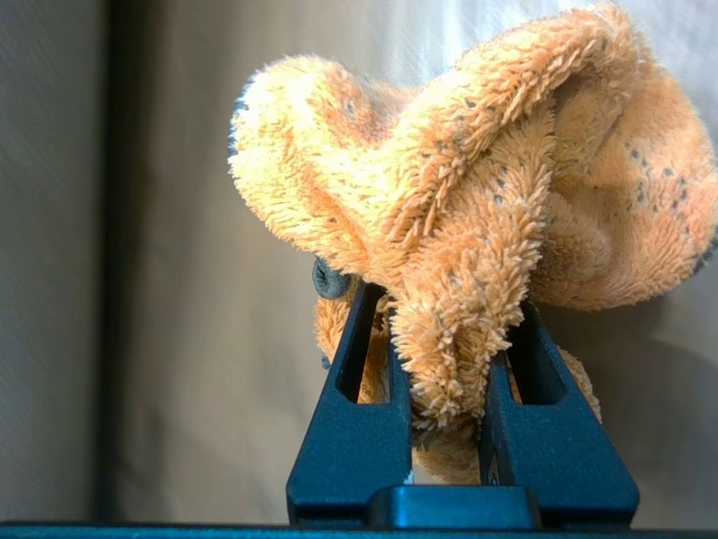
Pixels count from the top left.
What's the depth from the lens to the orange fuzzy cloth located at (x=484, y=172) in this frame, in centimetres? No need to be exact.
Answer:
about 8 cm
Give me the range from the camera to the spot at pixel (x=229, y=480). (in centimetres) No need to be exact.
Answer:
about 29 cm
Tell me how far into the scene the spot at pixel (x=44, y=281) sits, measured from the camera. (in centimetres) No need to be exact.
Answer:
about 25 cm
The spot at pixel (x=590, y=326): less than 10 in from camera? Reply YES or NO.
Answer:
YES
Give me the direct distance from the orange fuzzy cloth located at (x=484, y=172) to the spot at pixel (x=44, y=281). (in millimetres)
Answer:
about 251 mm
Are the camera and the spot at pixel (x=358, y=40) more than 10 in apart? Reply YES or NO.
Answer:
NO
